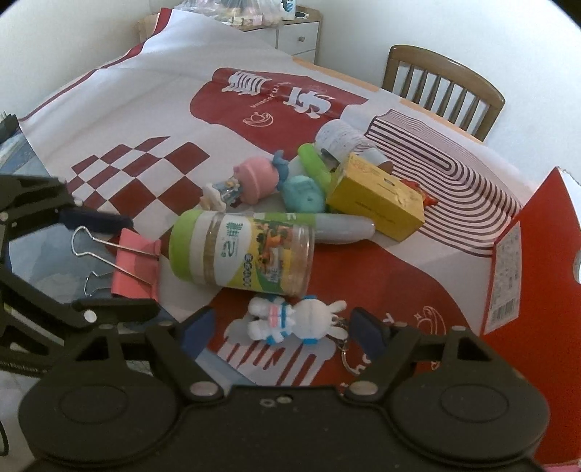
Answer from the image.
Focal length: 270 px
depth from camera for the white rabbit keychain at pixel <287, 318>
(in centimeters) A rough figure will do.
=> Roughly 15 cm.
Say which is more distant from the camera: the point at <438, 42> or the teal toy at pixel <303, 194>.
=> The point at <438, 42>.
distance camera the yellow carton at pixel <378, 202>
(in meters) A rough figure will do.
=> Roughly 0.18 m.
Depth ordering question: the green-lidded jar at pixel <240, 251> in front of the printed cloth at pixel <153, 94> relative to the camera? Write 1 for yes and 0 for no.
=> 1
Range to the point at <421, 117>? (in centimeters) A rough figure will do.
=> Roughly 34 cm.
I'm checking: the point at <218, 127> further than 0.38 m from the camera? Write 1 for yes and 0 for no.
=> 0
